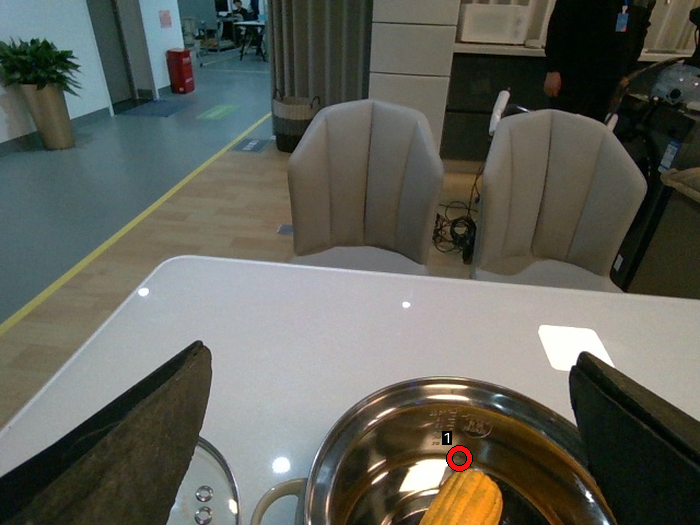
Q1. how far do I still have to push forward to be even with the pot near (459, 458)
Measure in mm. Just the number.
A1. 187

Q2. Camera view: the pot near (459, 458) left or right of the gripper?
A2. right

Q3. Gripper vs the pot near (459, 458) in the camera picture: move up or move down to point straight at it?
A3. down

